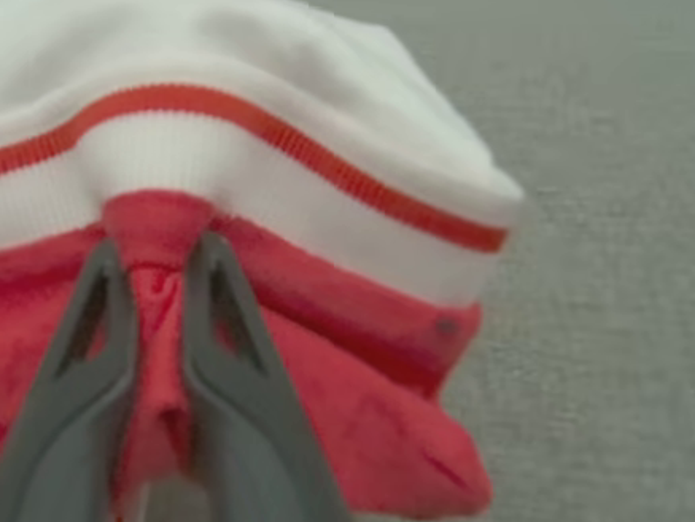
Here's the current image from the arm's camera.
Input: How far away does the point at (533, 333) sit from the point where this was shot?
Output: Its depth is about 19.6cm.
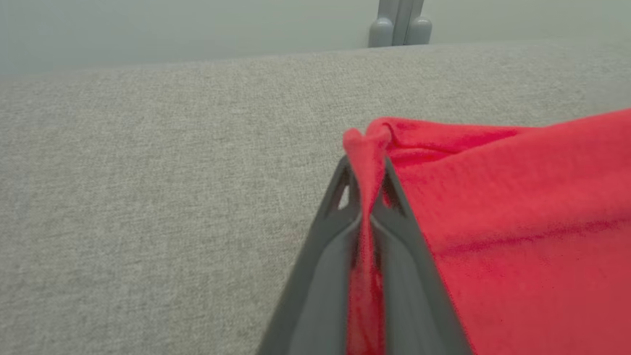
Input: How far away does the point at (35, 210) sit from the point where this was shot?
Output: Its depth is about 17.0cm.
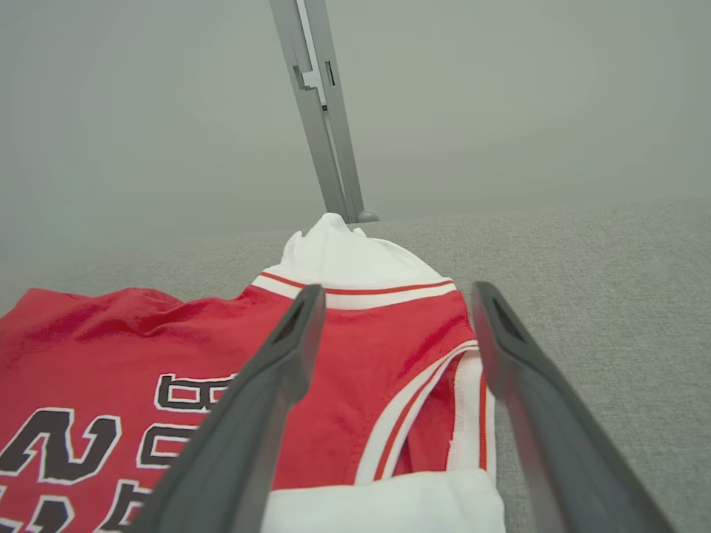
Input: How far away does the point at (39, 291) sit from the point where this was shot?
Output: Its depth is about 33.1cm.
